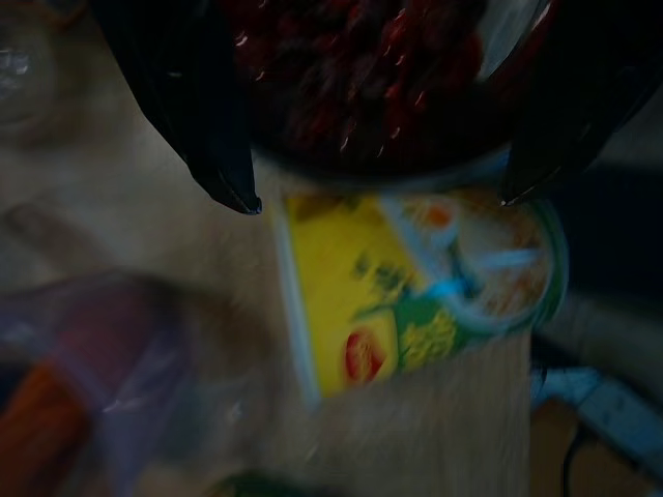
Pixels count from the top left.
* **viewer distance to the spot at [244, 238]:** 228mm
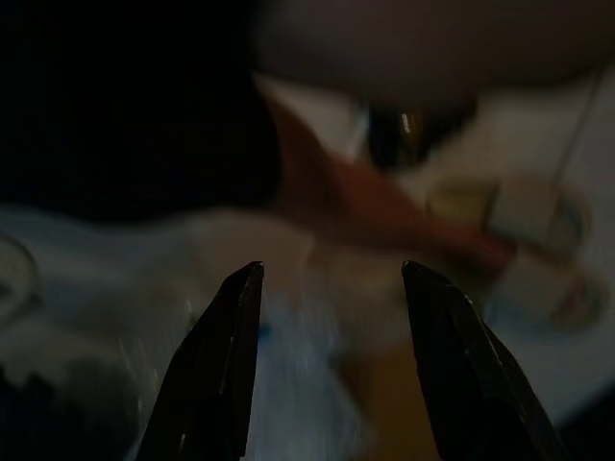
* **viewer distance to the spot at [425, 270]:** 105mm
